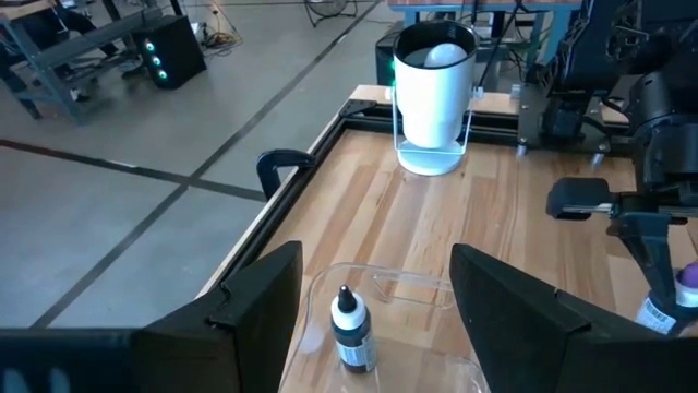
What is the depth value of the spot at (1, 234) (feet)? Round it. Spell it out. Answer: Six feet
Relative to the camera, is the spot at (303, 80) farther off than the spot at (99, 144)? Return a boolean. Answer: True
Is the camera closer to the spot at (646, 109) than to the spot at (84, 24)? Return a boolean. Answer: True
